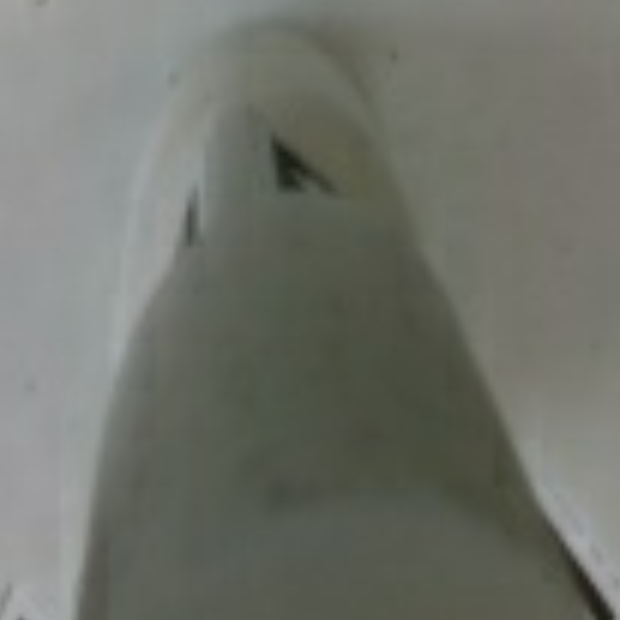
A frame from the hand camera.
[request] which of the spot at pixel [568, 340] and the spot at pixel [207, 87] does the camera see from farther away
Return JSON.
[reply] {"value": "spot at pixel [568, 340]"}
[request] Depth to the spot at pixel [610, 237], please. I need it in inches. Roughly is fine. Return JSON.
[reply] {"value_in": 6}
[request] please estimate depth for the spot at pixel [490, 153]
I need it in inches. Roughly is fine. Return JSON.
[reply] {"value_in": 6}
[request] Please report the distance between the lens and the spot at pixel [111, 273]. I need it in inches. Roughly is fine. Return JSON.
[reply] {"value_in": 6}
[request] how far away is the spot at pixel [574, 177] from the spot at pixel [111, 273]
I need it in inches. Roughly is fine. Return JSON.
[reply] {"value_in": 3}
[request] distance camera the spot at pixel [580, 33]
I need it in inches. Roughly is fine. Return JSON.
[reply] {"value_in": 6}
